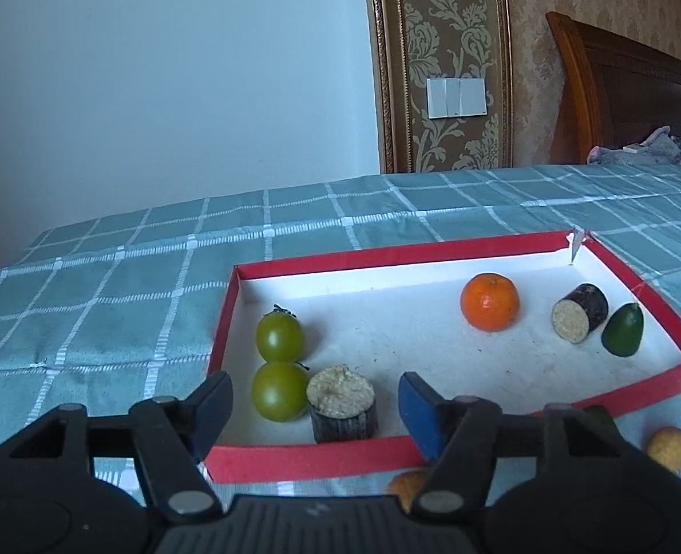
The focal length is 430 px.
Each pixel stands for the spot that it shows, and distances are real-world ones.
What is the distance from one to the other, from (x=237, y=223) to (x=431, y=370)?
33.7cm

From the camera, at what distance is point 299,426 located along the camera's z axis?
0.227 m

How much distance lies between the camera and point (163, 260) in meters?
0.436

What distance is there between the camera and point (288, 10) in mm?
711

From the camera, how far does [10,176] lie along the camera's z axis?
2.018 feet

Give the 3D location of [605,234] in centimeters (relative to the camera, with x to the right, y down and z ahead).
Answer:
(31.0, -4.9, 42.9)

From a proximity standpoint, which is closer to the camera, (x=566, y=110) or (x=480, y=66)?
(x=480, y=66)

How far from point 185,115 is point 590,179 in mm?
729

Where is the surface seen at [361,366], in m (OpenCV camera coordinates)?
(0.014, 0.057, 0.270)

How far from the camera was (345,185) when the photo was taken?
60.5 centimetres

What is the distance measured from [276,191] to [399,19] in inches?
17.85

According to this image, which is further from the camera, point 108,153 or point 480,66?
point 480,66

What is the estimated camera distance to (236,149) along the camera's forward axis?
0.797 metres

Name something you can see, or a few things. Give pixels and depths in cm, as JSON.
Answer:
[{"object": "dark green fruit", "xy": [624, 330], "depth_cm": 24.4}, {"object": "mandarin", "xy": [489, 302], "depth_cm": 27.8}, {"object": "red tray", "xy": [386, 256], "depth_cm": 34.6}]

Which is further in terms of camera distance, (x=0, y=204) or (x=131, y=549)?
(x=0, y=204)

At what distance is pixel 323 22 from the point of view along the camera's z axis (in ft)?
2.458

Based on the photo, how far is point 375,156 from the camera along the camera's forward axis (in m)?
0.857

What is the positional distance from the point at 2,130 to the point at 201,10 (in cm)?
43.9
